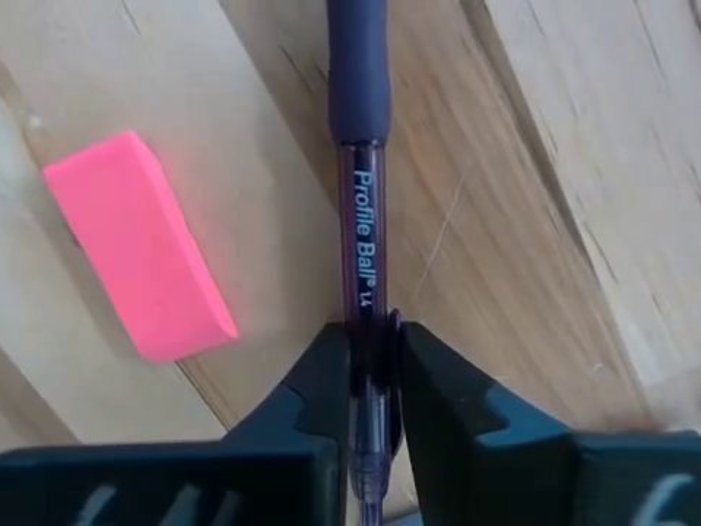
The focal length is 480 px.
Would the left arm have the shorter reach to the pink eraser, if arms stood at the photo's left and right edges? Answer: yes
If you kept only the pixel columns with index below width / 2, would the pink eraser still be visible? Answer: yes
